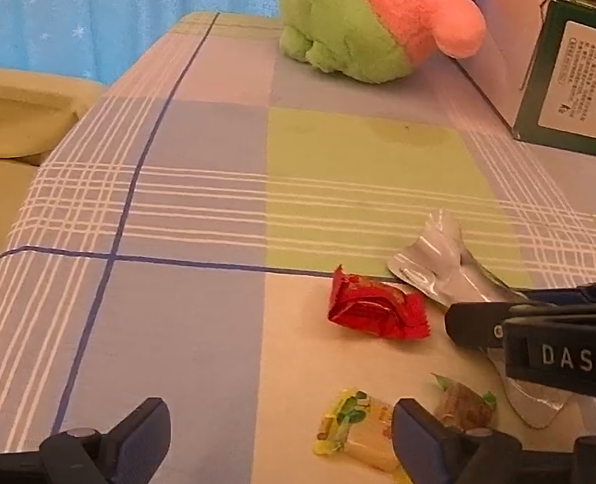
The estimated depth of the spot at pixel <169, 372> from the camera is 20.5 centimetres.
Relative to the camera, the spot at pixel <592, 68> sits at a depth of 36.1 centimetres.
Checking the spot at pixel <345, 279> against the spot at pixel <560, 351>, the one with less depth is the spot at pixel <560, 351>.
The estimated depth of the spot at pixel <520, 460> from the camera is 8.6 centimetres.
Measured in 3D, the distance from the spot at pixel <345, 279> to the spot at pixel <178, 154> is 14.8 centimetres.
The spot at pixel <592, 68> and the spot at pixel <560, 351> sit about 32.4 centimetres from each other.
